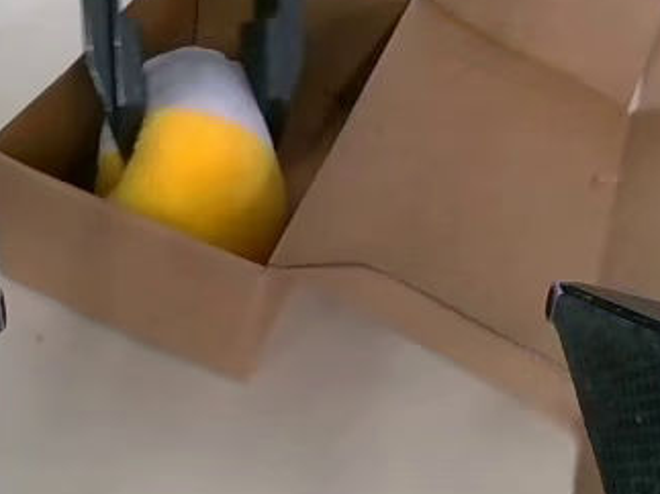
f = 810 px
(1) Quick one: the box at (139, 268) nearer the lens than the spot at (397, 21)?
a. No
b. Yes
Solution: b.
(2) How much is the distance from the box at (139, 268) to the spot at (397, 21)?
a. 3.3 inches
b. 1.9 inches
c. 5.7 inches
d. 1.1 inches
Solution: c.
(3) From the spot at (97, 182), how far is the spot at (144, 321)?
a. 4.1 inches
b. 2.1 inches
c. 8.0 inches
d. 15.6 inches
Solution: b.
